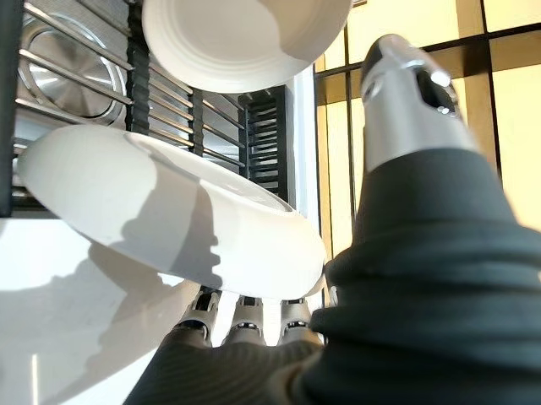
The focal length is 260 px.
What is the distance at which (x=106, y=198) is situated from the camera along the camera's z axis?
0.083 metres

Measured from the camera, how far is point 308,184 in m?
0.428

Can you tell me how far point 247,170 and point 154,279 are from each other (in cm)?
28.6

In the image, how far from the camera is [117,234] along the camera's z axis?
0.083 metres

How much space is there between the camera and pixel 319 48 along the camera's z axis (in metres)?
0.272

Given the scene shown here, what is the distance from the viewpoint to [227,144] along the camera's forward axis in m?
0.367

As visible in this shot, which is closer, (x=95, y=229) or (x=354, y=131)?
(x=95, y=229)

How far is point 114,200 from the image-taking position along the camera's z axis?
0.272 ft

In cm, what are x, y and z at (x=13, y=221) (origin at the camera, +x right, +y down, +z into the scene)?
(-7.5, 0.4, 7.7)

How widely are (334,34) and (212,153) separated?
7.25 inches

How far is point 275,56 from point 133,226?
0.283 meters

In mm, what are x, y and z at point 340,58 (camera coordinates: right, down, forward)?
(138, -275, 481)

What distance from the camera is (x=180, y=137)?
28.3 cm

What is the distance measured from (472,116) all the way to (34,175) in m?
0.534

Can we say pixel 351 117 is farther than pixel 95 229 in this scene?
Yes

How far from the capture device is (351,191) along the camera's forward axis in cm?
46.1
